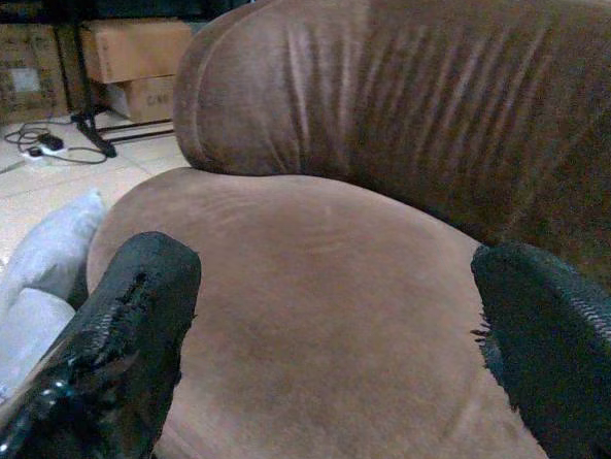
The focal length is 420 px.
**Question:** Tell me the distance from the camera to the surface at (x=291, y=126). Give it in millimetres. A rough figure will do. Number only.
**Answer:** 762

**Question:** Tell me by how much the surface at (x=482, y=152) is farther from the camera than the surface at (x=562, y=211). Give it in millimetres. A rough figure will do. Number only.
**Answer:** 103

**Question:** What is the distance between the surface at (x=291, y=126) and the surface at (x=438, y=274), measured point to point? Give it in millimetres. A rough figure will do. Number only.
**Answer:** 385

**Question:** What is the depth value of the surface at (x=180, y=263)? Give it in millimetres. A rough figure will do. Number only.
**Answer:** 90

